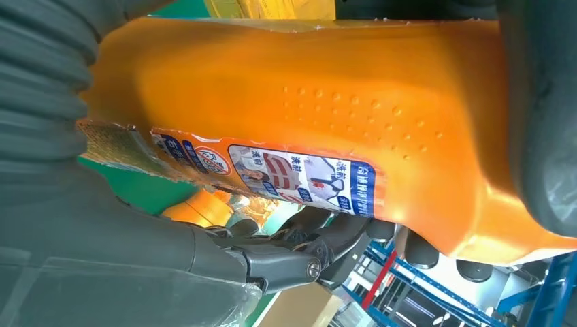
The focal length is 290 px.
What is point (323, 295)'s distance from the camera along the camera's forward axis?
2.648 ft

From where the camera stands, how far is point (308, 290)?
813 mm

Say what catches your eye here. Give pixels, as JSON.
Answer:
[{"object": "label", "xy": [272, 174]}, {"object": "bottle", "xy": [327, 89]}]
